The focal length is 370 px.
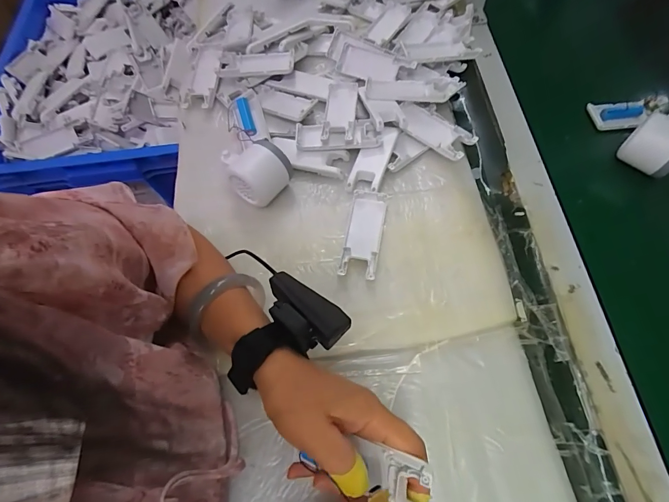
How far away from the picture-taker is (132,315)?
261mm

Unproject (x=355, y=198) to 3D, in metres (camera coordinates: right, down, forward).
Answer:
(0.023, -0.060, 0.418)

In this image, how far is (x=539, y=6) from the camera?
62.8 cm

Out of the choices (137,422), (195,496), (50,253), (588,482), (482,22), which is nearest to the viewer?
(50,253)

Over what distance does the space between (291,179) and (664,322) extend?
429 millimetres

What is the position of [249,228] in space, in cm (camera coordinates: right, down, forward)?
(-9.6, -2.5, 41.2)

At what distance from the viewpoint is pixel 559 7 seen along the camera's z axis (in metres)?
0.624

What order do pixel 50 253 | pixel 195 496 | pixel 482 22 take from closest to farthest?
pixel 50 253
pixel 195 496
pixel 482 22

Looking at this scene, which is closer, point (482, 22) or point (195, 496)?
point (195, 496)

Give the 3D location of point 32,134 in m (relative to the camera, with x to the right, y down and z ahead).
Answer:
(-0.476, -0.184, 0.578)

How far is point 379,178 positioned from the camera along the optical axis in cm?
43.0

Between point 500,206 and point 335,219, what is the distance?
0.631ft

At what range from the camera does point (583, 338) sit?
356mm

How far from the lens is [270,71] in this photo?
49.0cm

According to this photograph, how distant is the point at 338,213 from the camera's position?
41.6cm

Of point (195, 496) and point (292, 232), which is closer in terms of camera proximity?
point (195, 496)

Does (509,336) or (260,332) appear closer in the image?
(260,332)

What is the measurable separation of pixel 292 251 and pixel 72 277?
0.222 meters

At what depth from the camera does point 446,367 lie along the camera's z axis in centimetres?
34.6

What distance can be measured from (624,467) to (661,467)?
0.032m

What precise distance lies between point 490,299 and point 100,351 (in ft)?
1.087

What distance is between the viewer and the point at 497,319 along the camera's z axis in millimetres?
360
